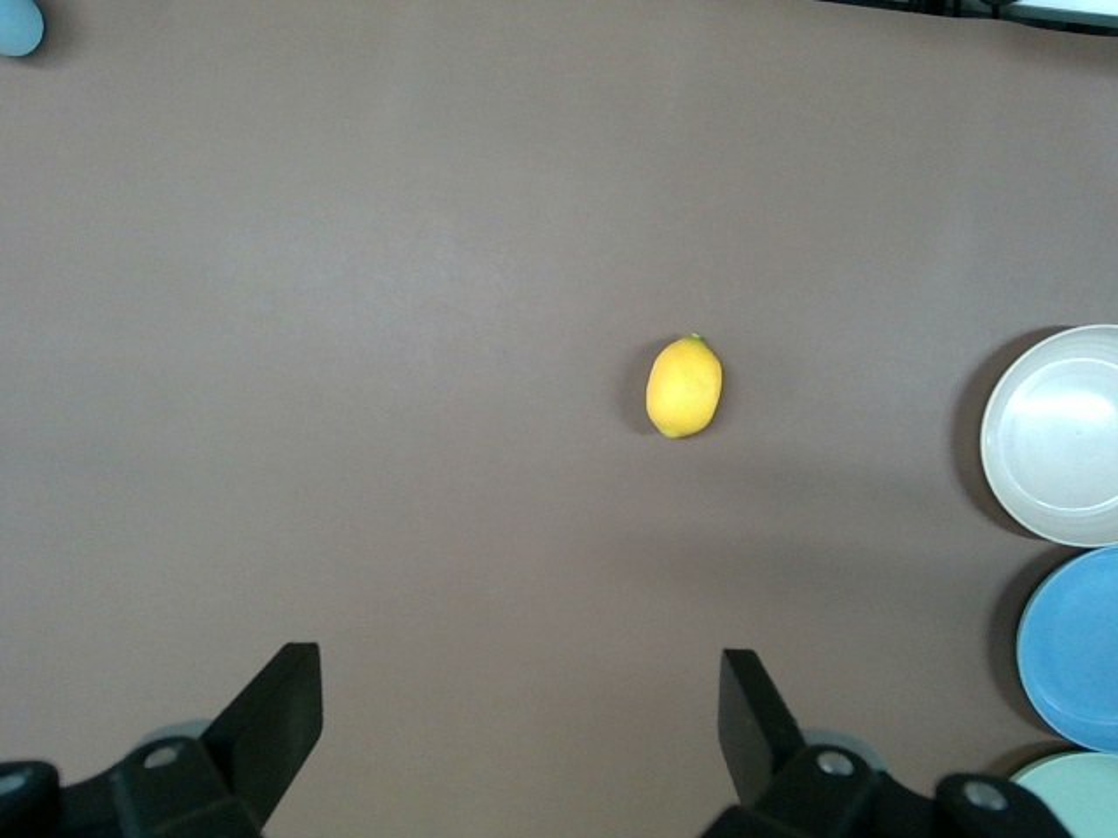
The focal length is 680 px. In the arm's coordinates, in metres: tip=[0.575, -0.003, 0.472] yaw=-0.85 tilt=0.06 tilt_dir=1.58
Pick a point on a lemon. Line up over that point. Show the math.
Lemon: pixel (685, 379)
Spot straight below the gripper: (576, 467)
Gap right in the image: about 0.095 m
Gap up in the image: about 0.079 m
Image right, in the arm's axes = (cos(yaw), sin(yaw)) = (cos(-0.85), sin(-0.85)) = (0.660, -0.751)
Image up, in the arm's axes = (-sin(yaw), cos(yaw)) = (0.751, 0.660)
Move = gap right * image right + gap up * image up = 0.095 * (0.660, -0.751) + 0.079 * (0.751, 0.660) = (0.122, -0.019) m
Goal = tip + move = (0.575, -0.003) + (0.122, -0.019) = (0.697, -0.022) m
Distance to move = sqrt(0.122^2 + (-0.019)^2) = 0.123 m
Lined up before the move (within 0.02 m)? 0.123 >= 0.02, so no
